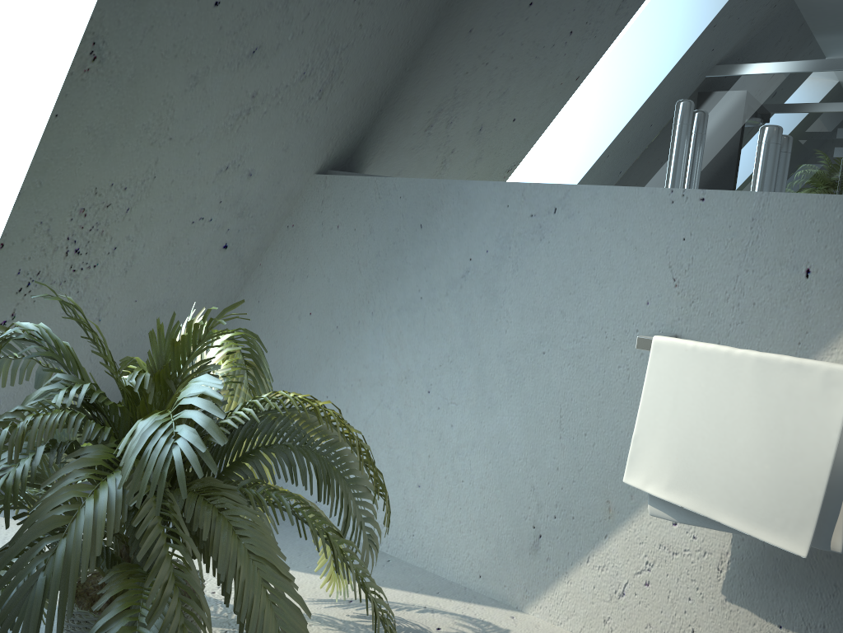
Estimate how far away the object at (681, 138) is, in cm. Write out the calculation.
Opposite edges: (685, 99), (674, 188)
Actual size ≈ 23.0 cm
Apparent size = √((685 − 674)² + (188 − 99)²) = 90 px
Focal length ≈ 730 px
Distance = focal length × actual size / apparent size = 730 × 23.0 / 90 = 186.6 cm
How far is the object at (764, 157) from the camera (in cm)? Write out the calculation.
Opposite edges: (772, 124), (762, 191)
Actual size ≈ 16.4 cm
Apparent size = √((772 − 762)² + (191 − 124)²) = 68 px
Distance = focal length × actual size / apparent size = 730 × 16.4 / 68 = 176.1 cm
